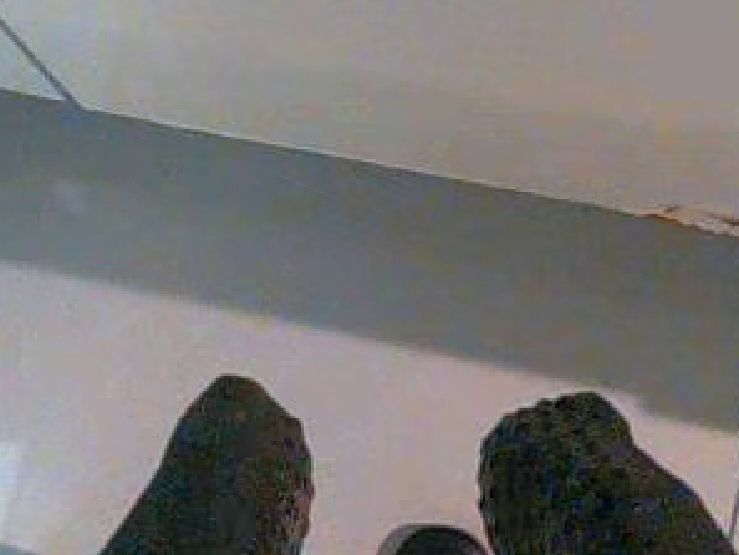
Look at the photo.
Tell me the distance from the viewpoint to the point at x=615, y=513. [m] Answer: 0.077
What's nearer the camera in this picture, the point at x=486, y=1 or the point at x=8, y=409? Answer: point at x=486, y=1
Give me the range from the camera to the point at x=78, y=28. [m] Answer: 0.461
